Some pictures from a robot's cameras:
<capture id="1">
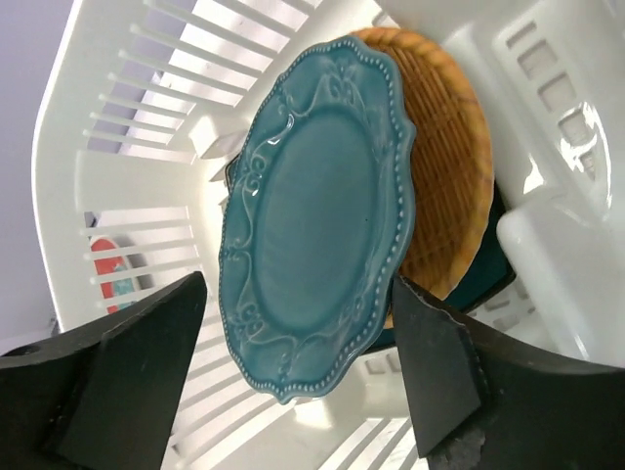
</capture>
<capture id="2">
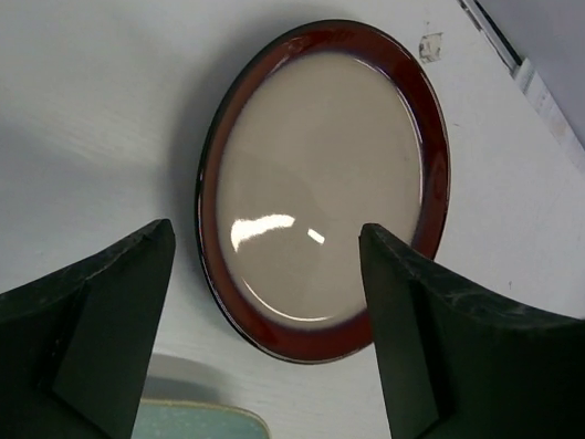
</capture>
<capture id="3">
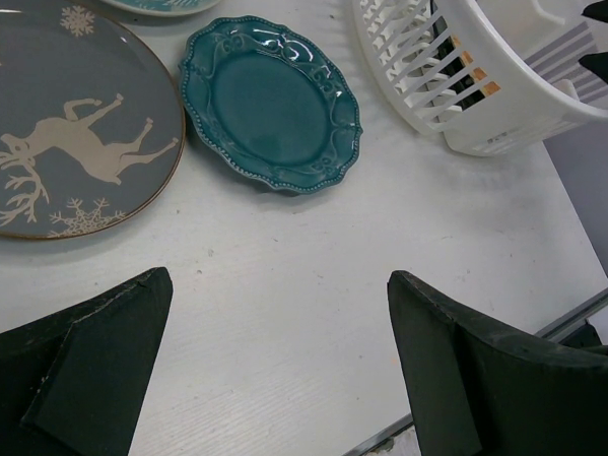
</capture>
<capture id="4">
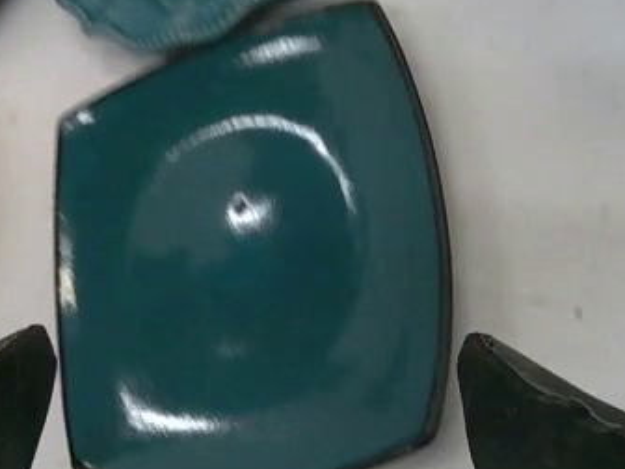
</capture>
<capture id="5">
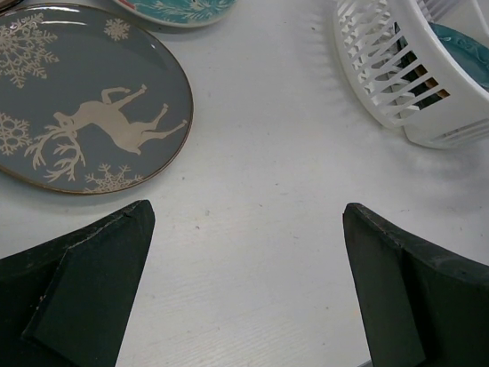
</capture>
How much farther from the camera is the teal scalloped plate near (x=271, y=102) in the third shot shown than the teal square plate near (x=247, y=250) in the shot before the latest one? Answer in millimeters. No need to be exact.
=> 132 mm.
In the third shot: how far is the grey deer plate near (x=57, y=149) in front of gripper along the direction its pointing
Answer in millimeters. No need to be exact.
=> About 161 mm.
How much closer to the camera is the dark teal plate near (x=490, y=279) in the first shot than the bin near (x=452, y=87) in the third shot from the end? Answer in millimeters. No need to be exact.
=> 247 mm.
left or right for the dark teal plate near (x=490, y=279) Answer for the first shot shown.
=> Right.
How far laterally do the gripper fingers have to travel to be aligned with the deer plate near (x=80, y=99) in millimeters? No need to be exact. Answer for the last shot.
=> 176 mm left.
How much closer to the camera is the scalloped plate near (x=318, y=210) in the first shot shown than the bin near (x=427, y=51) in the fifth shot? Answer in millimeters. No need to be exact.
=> 223 mm.
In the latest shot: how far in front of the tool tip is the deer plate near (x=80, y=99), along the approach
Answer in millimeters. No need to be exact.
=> About 193 mm.
